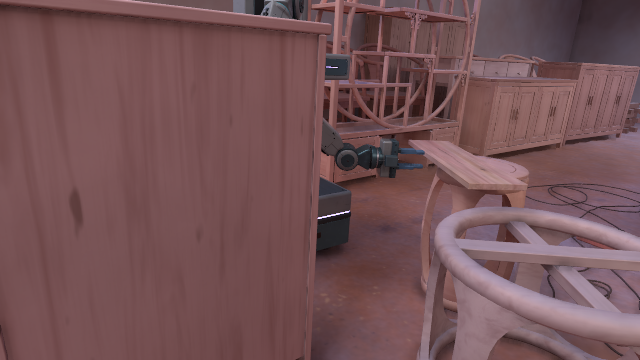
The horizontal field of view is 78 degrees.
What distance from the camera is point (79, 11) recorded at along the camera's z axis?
48.8cm

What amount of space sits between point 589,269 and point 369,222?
0.894 m

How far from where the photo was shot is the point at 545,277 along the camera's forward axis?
4.799 ft

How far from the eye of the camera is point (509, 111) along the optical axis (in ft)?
10.293

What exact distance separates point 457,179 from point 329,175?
1.319 m

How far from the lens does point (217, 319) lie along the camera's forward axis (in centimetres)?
75.2

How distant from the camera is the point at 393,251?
1.602 meters

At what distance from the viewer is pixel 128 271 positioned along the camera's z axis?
2.030ft

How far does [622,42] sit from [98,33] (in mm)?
8128

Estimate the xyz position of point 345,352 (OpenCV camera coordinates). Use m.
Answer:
(0.067, 0.455, 1.041)

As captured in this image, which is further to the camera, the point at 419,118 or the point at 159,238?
the point at 419,118

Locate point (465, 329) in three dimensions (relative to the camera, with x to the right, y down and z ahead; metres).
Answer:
(0.267, 0.274, 0.722)

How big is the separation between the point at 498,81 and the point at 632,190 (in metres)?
1.130

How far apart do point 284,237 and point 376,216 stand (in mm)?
1199

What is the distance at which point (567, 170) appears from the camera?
9.884ft

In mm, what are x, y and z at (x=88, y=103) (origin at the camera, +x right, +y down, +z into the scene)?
(-308, -102, 524)

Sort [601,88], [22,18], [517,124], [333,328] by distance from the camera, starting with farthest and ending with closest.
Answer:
[601,88]
[517,124]
[333,328]
[22,18]

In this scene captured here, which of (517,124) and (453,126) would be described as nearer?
(453,126)

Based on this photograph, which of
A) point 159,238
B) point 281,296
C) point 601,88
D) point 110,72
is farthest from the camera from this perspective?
point 601,88

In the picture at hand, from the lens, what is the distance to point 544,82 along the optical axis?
3.313 metres

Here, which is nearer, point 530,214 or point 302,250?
point 302,250

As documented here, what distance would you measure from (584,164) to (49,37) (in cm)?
371.4

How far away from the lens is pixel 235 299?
0.767 metres
